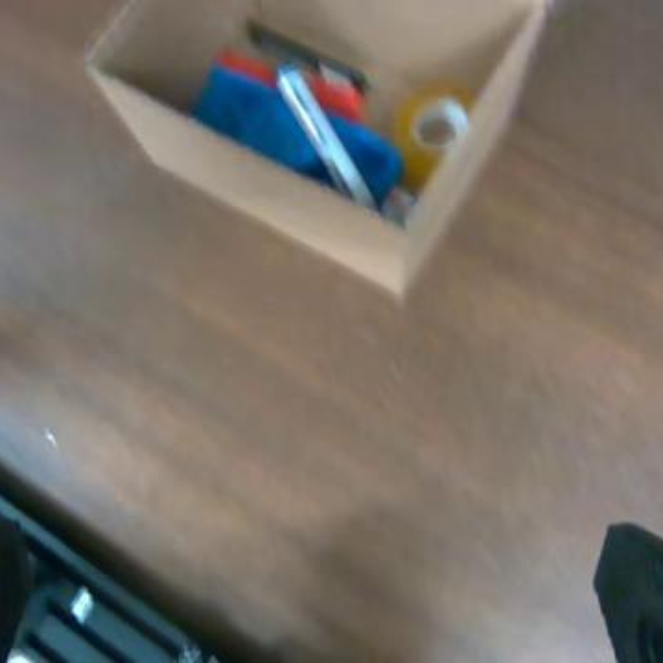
To bring the tool in line with the yellow tape roll located at (433, 118), nudge it right.
Measured in the wrist cam image, the yellow tape roll located at (433, 118)'s vertical distance from the end effector's aim line is 4 cm up.
The forward distance from the fingertips along the gripper's pointing direction to the yellow tape roll located at (433, 118) is 33 cm.
